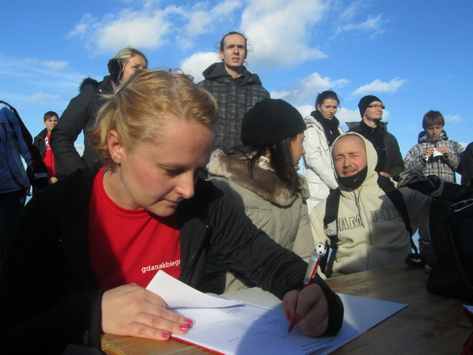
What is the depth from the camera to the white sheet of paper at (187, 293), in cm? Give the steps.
Edges: (156, 272), (241, 306)
Actual size parallel to the image plane ~ 26.2 cm
Apparent size = sqrt((241 - 156)**2 + (306 - 272)**2) = 92 px
Focal length ~ 380 px
Depth = focal length * actual size / apparent size = 380 * 26.2 / 92 = 108.2 cm
